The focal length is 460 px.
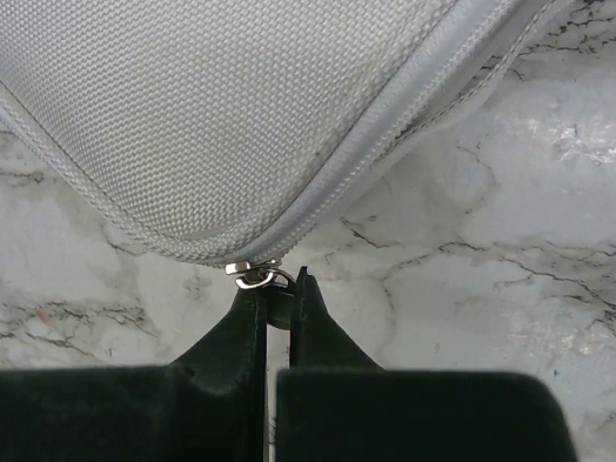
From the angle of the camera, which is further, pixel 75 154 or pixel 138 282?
pixel 138 282

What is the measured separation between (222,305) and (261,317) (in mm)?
132

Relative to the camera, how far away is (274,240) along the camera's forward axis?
4.31 inches

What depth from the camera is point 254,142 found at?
0.101 meters

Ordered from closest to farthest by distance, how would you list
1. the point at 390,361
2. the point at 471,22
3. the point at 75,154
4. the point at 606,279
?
the point at 471,22 → the point at 75,154 → the point at 606,279 → the point at 390,361

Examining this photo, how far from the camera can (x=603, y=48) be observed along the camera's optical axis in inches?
6.76

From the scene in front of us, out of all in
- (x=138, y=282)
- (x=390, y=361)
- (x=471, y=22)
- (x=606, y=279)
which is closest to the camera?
(x=471, y=22)

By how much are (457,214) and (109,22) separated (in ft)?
0.484

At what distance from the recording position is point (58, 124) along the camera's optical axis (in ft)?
0.368

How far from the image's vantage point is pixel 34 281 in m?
0.265

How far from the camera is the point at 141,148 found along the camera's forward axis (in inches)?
4.19

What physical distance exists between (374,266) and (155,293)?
0.383 feet

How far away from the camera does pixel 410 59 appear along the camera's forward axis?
0.090 metres

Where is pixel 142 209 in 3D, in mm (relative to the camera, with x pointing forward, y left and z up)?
(109, 39, 5)

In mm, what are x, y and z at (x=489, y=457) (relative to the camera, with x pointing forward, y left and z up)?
(30, -12, -15)

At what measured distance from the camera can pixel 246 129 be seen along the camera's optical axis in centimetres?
10.1

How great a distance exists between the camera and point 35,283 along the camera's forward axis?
0.265 metres

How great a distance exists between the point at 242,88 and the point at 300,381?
8.0cm

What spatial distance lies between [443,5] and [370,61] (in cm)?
1.7

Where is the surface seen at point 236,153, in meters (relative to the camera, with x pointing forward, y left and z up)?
(0.102, 0.016, 0.017)

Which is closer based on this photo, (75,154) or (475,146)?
(75,154)

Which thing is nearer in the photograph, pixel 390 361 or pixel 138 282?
pixel 390 361

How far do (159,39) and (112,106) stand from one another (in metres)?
0.019
